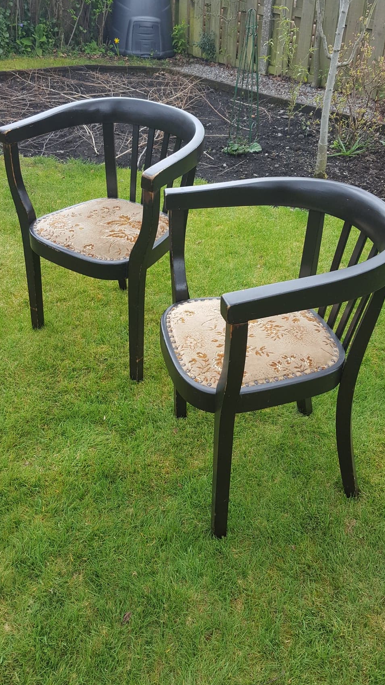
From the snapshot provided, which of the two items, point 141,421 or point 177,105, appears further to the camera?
point 177,105

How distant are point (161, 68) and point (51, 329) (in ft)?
16.8

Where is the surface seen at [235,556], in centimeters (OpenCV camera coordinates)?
(13, 67, 184)

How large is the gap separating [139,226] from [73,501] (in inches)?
48.3

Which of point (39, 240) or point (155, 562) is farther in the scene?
point (39, 240)

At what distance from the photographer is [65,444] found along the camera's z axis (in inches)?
86.9

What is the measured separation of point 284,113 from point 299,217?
209cm

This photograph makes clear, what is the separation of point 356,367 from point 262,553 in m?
0.66

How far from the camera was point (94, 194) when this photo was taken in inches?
158

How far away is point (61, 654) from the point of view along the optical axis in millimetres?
1560

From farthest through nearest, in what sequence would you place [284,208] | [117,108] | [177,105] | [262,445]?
[177,105] → [284,208] → [117,108] → [262,445]

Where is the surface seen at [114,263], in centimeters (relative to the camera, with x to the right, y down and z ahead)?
(-31, -32, 229)

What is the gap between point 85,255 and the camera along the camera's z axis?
232 cm

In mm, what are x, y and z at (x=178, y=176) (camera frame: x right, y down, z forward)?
(-50, -589, 2039)

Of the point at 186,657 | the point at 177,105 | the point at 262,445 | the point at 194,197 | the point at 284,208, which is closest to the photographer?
the point at 186,657

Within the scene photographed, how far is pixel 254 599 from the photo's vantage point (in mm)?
1714

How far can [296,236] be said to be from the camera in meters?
3.71

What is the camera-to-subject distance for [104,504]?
6.51ft

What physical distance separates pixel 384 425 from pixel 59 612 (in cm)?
141

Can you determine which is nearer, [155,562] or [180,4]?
[155,562]

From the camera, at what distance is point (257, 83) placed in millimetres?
4438

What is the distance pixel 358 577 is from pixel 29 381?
4.92 ft

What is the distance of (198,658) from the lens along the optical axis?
1.56m
